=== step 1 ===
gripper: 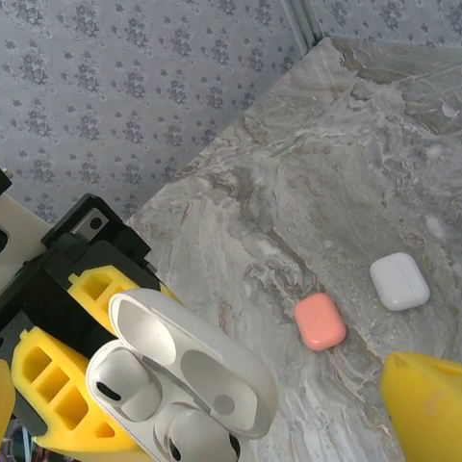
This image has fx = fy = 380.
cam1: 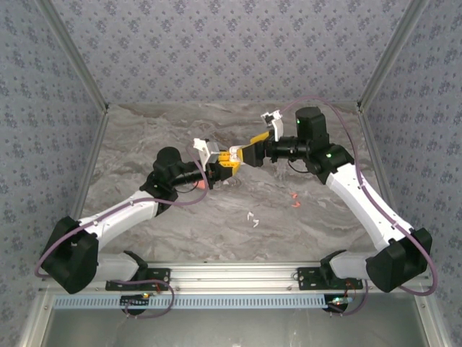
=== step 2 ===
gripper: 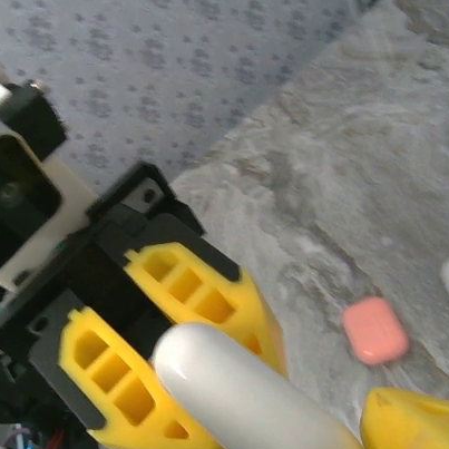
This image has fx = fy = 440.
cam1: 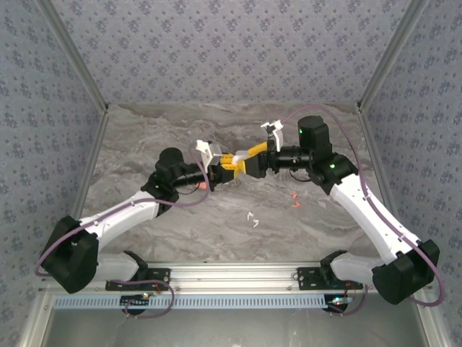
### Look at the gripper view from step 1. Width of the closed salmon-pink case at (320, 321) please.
4.5 centimeters wide.

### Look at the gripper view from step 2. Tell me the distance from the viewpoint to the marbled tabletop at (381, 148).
Roughly 51.7 centimeters from the viewpoint.

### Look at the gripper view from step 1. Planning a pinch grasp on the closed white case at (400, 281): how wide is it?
Approximately 4.4 centimeters.

